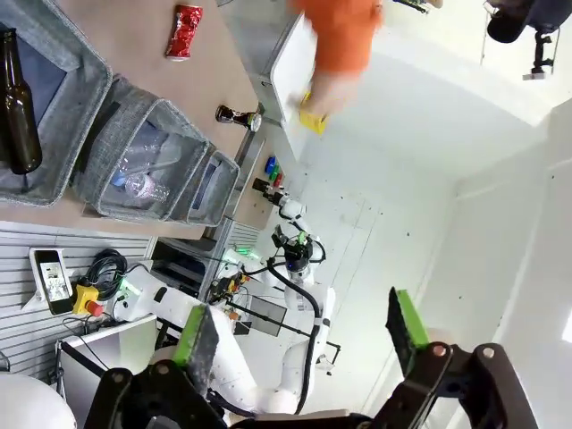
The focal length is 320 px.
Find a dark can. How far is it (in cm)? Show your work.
Location: (234, 115)
Endpoints: (216, 111), (261, 123)
Size in pixels = sqrt((261 - 216)**2 + (123 - 111)**2) = 47 px
True size ~ 14.3 cm
Depth = focal length * true size / size in pixels = 320 * 14.3 / 47 = 97.4 cm
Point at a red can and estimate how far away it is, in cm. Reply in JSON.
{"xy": [185, 18], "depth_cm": 54.7}
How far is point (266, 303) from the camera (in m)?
2.933
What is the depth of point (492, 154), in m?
2.474
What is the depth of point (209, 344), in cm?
12.4
